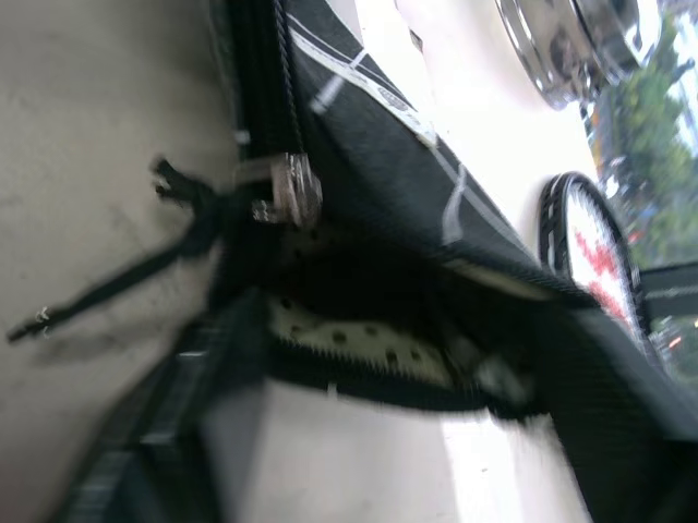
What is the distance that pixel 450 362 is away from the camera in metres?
0.10

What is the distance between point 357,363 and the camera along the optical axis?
0.316 ft

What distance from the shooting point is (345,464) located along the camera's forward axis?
13.2 centimetres

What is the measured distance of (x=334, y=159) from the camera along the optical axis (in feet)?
0.30

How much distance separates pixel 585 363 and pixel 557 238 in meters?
0.26

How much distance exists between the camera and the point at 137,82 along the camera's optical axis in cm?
11.3

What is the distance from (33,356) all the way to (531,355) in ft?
0.33

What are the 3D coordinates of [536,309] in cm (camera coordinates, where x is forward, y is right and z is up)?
(8.4, 3.8, -1.0)

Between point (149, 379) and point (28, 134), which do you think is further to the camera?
point (28, 134)

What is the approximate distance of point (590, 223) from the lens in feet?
1.25

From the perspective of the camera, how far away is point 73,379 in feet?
0.29

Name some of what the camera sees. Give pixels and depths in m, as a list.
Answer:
- zipper slider (287, 187): 0.093 m

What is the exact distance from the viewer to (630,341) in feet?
0.23

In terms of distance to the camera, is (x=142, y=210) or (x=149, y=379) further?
(x=142, y=210)

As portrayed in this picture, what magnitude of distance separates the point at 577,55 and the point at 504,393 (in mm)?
368

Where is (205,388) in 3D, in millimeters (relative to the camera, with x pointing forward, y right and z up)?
(62, -20, -18)

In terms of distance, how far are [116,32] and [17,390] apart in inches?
3.58
